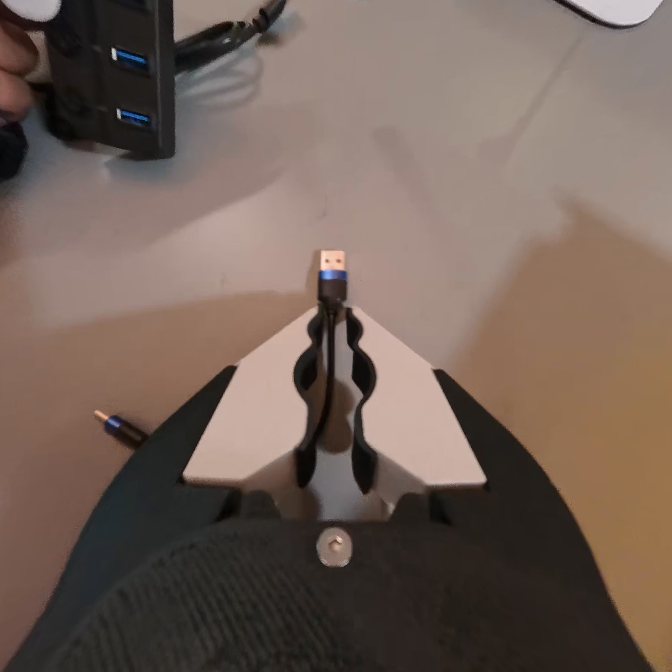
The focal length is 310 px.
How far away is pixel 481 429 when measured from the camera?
7.5 cm

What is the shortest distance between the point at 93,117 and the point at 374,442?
196mm

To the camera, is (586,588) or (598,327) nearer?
(586,588)

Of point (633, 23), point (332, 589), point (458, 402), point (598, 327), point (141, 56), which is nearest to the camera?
point (332, 589)

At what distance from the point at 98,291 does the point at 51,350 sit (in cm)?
3.5

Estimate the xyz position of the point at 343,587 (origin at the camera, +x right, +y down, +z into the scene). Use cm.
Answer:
(0.1, 3.7, 4.5)

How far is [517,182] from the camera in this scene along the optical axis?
0.180 meters

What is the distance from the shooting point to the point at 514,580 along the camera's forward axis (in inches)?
1.82

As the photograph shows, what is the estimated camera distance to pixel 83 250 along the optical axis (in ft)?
0.524

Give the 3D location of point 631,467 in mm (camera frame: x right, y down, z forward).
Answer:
(141, 63, 145)

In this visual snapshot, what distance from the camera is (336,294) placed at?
0.146 metres

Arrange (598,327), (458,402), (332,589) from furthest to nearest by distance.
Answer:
1. (598,327)
2. (458,402)
3. (332,589)

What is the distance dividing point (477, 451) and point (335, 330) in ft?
0.311

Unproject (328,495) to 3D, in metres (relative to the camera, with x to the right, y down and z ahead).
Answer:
(-0.003, 0.072, 0.138)

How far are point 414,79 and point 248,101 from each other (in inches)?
4.16

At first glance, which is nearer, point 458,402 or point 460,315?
point 458,402

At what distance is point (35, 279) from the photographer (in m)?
0.155

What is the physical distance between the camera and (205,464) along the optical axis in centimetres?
6.6

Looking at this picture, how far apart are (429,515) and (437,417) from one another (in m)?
0.024

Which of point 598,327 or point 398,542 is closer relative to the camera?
point 398,542

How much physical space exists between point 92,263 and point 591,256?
10.57 inches

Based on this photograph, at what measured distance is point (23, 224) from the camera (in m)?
0.161

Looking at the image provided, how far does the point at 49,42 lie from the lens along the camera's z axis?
13.0 cm
